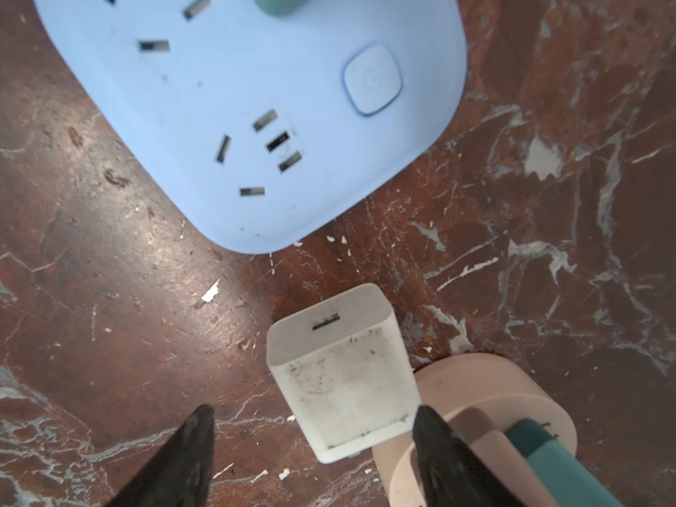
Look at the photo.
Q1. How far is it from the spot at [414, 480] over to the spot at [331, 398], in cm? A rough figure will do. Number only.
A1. 7

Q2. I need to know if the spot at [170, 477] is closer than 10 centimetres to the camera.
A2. Yep.

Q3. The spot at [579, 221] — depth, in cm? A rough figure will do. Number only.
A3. 15

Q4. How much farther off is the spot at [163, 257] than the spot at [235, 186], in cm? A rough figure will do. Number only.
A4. 3

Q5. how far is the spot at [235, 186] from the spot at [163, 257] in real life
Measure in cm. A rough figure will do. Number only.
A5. 6

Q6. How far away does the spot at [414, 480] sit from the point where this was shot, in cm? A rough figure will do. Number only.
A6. 14

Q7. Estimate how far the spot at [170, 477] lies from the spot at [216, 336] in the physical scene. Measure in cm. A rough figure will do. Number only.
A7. 7

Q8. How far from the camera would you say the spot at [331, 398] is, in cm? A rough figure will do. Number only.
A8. 12

